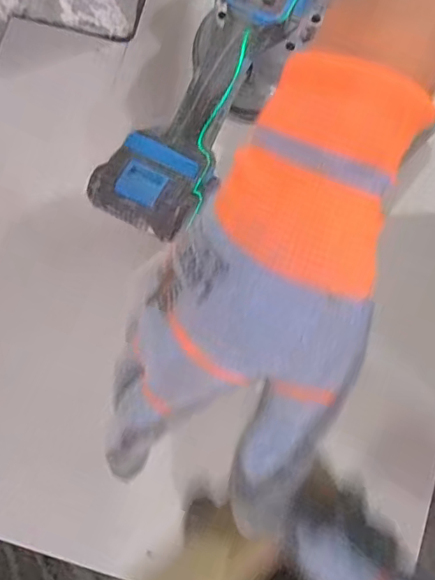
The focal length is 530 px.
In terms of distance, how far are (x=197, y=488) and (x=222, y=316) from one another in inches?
5.02

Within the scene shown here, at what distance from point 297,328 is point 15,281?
1.422ft

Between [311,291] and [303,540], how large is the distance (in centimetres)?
11.6

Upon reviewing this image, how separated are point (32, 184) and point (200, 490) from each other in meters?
0.386

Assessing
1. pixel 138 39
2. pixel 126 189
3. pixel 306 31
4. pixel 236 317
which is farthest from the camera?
pixel 138 39

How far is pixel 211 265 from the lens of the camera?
7.03 inches

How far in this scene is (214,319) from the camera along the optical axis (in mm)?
173

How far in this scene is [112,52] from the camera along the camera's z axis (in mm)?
537

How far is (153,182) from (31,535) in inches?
13.45

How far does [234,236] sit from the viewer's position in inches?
6.92

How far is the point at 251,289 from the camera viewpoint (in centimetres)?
16.9

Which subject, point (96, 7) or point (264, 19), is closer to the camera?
point (264, 19)

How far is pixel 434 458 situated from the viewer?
47.5cm

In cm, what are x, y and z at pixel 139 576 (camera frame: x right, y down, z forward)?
(-6.9, 25.2, 47.3)

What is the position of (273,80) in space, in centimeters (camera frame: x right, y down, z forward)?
(5.2, -19.4, 48.3)

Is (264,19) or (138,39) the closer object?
(264,19)

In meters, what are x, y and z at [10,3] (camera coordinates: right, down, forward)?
(-0.208, -0.288, 0.530)

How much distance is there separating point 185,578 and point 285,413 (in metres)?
0.101

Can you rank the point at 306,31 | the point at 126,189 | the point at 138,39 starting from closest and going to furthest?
1. the point at 126,189
2. the point at 306,31
3. the point at 138,39

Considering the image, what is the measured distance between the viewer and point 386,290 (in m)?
0.475

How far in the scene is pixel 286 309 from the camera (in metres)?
0.168

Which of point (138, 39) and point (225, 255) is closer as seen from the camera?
point (225, 255)

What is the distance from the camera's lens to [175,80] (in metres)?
0.547
